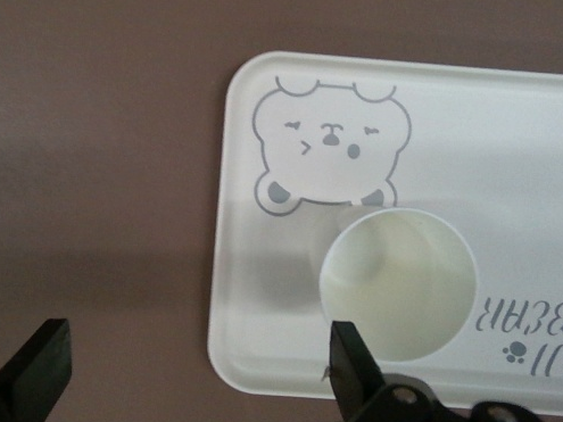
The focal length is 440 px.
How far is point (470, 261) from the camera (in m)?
0.265
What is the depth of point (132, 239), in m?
0.294
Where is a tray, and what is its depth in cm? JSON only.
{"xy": [475, 147], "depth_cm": 28.9}
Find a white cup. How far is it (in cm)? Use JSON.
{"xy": [397, 274], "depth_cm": 29.2}
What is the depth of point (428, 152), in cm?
28.9
